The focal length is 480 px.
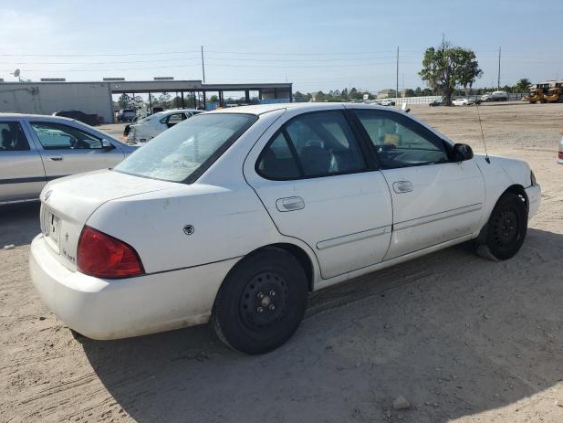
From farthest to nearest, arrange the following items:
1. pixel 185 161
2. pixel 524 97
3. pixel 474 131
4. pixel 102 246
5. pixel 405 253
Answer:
pixel 524 97, pixel 474 131, pixel 405 253, pixel 185 161, pixel 102 246

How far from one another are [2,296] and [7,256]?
138 centimetres

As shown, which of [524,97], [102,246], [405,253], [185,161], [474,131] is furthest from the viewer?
[524,97]

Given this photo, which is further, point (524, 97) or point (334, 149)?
point (524, 97)

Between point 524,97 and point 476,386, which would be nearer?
point 476,386

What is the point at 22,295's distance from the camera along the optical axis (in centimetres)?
428

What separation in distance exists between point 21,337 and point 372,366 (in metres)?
2.55

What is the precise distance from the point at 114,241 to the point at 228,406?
1116mm

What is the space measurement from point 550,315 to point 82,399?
3314 millimetres

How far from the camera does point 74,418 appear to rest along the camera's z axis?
2.62m

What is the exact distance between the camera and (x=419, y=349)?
317 cm

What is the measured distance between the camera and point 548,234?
5.47 meters

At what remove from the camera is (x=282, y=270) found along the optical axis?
312cm

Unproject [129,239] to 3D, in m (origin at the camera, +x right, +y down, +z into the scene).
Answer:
(-0.82, 0.15, 2.57)

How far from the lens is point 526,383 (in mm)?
2795

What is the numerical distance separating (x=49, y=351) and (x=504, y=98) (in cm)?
8441

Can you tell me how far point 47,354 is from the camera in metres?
3.27

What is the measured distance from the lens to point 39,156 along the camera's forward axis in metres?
7.20

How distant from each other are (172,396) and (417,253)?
7.46 ft

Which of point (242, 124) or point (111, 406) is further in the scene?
point (242, 124)

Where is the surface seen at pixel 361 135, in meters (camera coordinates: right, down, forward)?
(0.63, -0.59, 3.71)

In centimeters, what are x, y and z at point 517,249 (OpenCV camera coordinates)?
(239, 39, 479)

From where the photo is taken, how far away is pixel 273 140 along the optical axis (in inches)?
127
